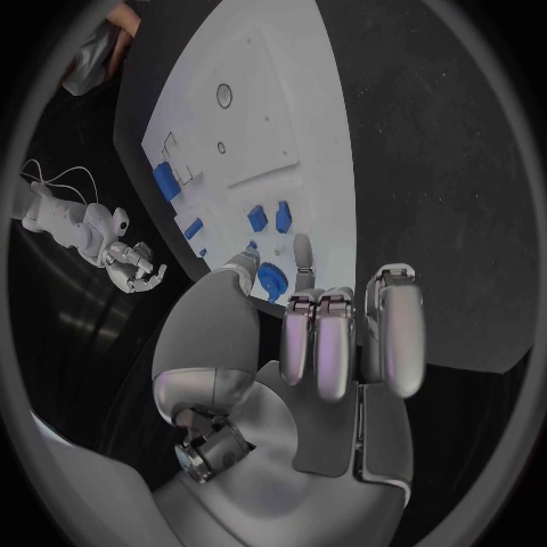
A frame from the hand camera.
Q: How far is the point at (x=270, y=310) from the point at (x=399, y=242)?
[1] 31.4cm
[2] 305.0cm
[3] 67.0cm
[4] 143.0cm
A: [1]
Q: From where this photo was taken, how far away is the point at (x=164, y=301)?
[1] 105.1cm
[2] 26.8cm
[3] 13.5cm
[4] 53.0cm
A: [1]
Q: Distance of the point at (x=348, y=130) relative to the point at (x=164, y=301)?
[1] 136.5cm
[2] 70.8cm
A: [1]
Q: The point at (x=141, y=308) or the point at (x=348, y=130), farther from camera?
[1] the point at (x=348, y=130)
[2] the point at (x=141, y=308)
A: [2]
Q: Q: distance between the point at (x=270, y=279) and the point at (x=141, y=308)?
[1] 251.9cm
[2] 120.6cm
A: [2]
